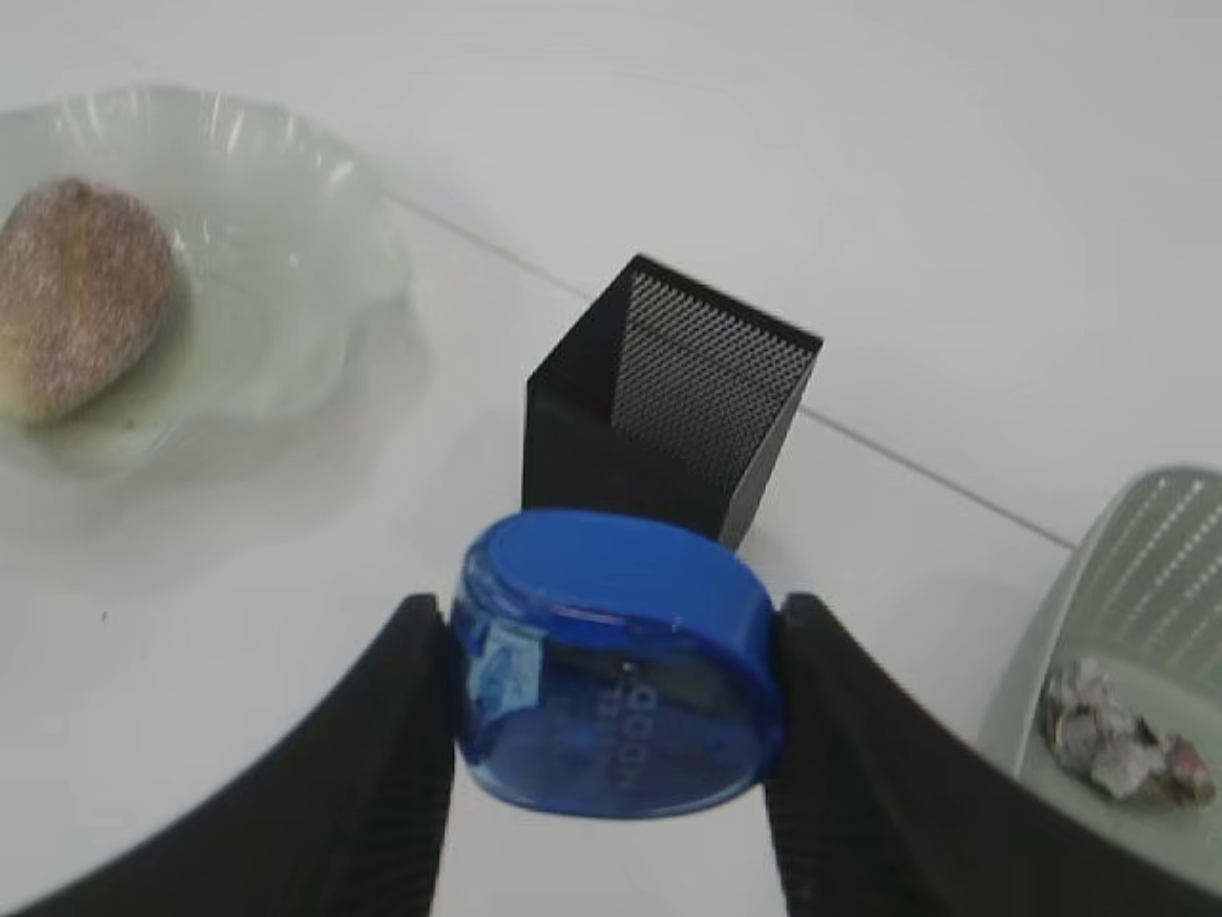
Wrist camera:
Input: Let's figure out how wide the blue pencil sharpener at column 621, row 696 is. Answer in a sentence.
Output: The span of the blue pencil sharpener at column 621, row 696 from edge to edge is 1.4 in.
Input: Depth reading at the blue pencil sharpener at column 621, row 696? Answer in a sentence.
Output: The blue pencil sharpener at column 621, row 696 has a depth from the camera of 4.2 in.
